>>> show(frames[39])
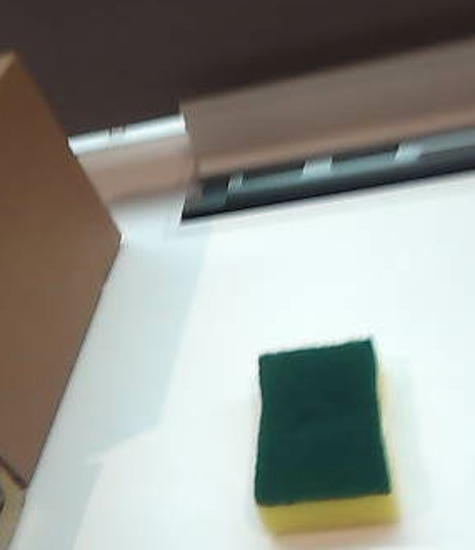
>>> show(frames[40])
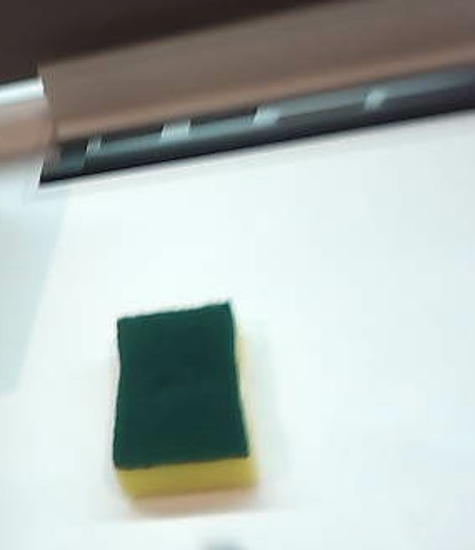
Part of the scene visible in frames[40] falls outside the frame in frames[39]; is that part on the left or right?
Right.
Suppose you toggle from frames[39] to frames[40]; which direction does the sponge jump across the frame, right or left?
Left.
